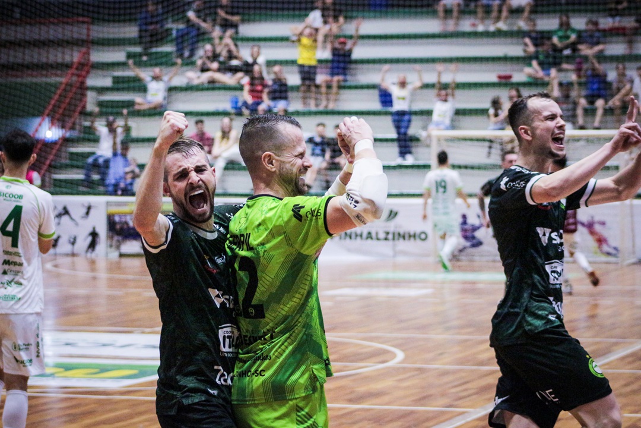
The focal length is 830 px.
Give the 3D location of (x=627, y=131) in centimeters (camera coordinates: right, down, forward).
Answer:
(133, -36, 358)

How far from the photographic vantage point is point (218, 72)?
22188 millimetres

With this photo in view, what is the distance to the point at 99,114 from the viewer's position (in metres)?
22.9

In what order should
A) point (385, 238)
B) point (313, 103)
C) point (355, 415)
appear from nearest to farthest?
point (355, 415) < point (385, 238) < point (313, 103)

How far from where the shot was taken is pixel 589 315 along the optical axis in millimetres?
10414

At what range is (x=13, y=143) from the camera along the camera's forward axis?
206 inches

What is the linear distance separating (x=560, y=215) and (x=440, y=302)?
781 cm

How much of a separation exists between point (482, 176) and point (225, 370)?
16.5 metres

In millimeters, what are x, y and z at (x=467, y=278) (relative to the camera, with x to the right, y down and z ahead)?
(2570, 1127, 14469)

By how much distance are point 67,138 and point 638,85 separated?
14568mm

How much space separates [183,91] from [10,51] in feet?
19.2

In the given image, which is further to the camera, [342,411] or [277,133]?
[342,411]

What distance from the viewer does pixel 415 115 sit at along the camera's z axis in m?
20.8

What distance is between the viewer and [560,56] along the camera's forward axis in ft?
66.8

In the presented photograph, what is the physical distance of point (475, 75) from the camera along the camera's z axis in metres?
21.4

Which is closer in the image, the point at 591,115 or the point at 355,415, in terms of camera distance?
the point at 355,415

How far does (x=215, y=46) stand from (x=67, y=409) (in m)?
17.3

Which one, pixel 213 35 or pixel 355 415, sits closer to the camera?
pixel 355 415

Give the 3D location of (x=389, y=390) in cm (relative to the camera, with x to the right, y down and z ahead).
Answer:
(56, 142, 670)

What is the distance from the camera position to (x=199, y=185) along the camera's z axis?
3172 mm

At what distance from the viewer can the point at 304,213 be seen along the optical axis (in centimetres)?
286

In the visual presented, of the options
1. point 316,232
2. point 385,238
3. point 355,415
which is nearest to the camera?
point 316,232

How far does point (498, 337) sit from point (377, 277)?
35.3ft
